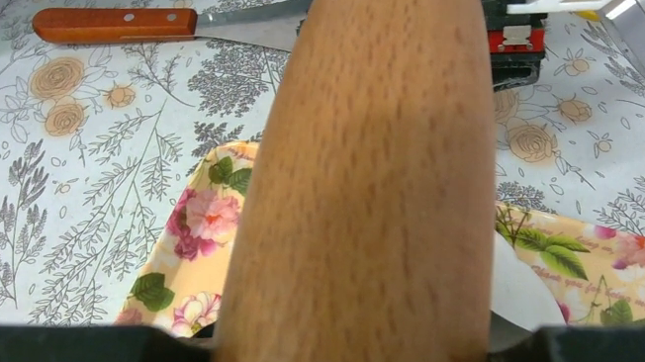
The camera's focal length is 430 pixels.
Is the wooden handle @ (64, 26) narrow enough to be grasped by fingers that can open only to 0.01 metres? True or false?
False.
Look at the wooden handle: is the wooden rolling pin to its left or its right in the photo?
right
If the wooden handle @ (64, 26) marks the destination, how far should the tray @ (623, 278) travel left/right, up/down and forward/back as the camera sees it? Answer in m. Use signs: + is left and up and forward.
(0.349, 0.165, 0.083)
